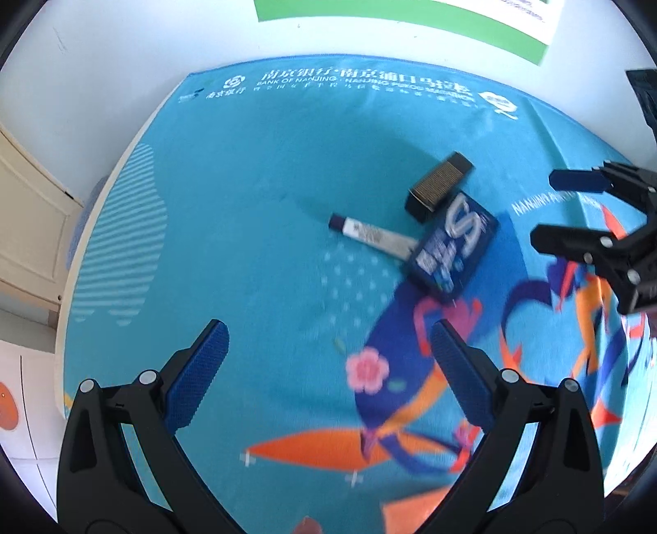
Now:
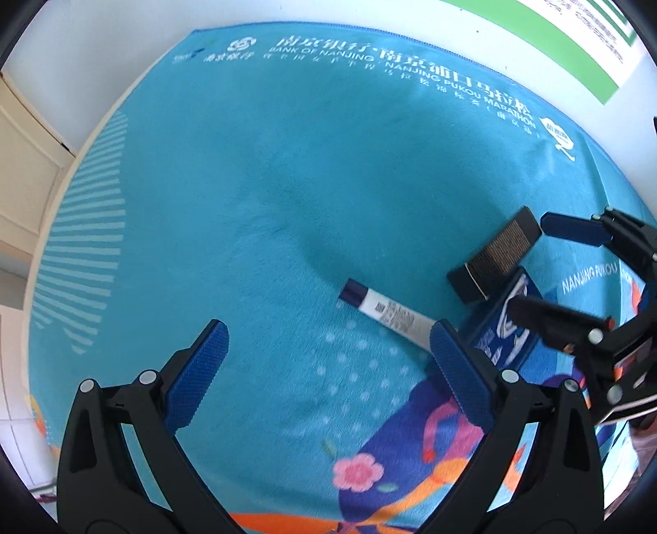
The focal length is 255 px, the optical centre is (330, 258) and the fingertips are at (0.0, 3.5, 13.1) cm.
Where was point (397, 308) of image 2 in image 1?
[369, 227]
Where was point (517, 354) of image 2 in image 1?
[474, 248]
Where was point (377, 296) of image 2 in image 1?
[353, 221]
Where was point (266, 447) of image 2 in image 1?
[288, 356]
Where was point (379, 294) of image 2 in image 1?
[354, 219]
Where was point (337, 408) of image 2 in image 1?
[340, 307]
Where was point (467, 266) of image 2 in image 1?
[412, 193]
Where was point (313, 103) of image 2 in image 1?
[296, 117]
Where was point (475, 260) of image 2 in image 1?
[418, 188]
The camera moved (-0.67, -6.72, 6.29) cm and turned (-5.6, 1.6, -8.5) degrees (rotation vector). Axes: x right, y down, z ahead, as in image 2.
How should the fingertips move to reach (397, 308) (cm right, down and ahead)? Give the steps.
In image 1: (369, 227)
Lens distortion: small
Corrected for the turn = (369, 227) rotated by (5.6, -1.6, 8.5) degrees = (368, 207)
Disparity in y = 207 − 308 = -101 px
Pixels from centre = 207 − 258 = -51 px
Depth = (focal length × move down − pixels from centre × move ahead) ÷ disparity = (255 × (-6.72) − (-51) × 6.29) ÷ (-101) = (-1713.6 − (-320.79)) ÷ (-101) = -1392.81 ÷ (-101) = 13.8 cm
Right of the camera ≈ 3.8 cm
Down from the camera ≈ 2.8 cm
From the fingertips = (right, down, depth) − fingertips = (3.8, 2.8, 13.8) − (0.0, 3.5, 13.1) = (3.8, -0.7, 0.7) cm
Between the fingers? maybe
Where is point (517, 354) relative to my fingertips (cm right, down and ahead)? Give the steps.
In image 1: (474, 248)
Lens distortion: too large to triangulate
Depth by eye ≈ 11.5 cm
Right of the camera ≈ 11.4 cm
Down from the camera ≈ 5.9 cm
From the fingertips = (right, down, depth) − fingertips = (11.4, 5.9, 11.5) − (0.0, 3.5, 13.1) = (11.4, 2.4, -1.6) cm
Between the fingers? no
